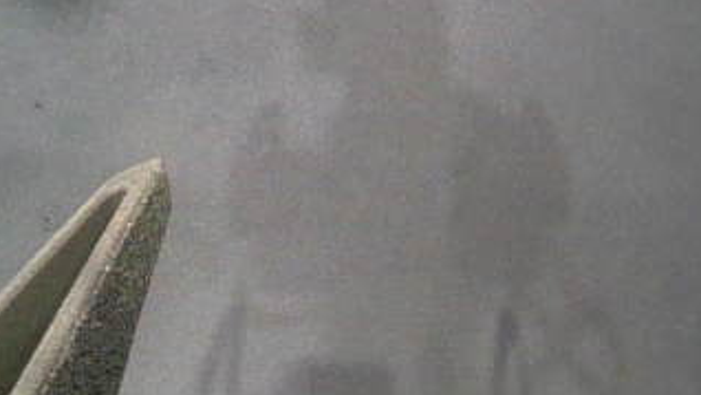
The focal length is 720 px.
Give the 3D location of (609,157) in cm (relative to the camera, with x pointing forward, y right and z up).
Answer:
(28.6, 10.5, 1.6)

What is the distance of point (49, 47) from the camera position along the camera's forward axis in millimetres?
282

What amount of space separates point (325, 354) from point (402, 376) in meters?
0.030

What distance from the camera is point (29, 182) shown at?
0.890 feet

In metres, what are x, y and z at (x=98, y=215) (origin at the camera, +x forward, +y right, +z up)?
(0.107, -0.037, -0.003)

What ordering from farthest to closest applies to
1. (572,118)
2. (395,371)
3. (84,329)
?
(572,118) > (395,371) > (84,329)

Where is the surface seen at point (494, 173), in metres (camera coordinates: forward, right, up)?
(0.282, 0.057, 0.010)

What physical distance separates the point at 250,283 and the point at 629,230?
0.150 m

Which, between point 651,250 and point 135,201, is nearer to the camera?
point 135,201

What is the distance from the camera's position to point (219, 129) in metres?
0.279

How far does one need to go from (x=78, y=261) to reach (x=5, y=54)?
0.213 meters

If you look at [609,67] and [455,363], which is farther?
[609,67]

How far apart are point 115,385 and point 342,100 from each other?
0.640 ft

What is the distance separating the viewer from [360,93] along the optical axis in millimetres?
286

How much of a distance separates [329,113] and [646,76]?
13.3cm

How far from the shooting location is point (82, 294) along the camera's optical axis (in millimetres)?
93

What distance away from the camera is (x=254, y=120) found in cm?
28.1

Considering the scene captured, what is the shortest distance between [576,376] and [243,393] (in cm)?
12.5

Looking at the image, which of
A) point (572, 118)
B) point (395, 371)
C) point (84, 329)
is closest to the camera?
point (84, 329)

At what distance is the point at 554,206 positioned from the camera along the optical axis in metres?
0.281

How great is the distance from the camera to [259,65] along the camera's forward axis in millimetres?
285

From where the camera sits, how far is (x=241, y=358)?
0.863 feet
